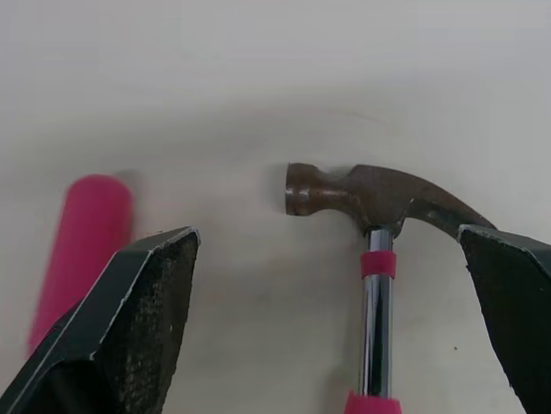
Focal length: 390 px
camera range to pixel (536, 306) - 0.07 m
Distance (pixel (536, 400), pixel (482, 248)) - 0.03 m
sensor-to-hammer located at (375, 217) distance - 0.13 m
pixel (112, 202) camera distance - 0.14 m
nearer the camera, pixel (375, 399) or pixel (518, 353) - pixel (518, 353)
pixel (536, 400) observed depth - 0.07 m
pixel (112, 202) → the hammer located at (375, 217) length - 0.09 m
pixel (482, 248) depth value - 0.09 m
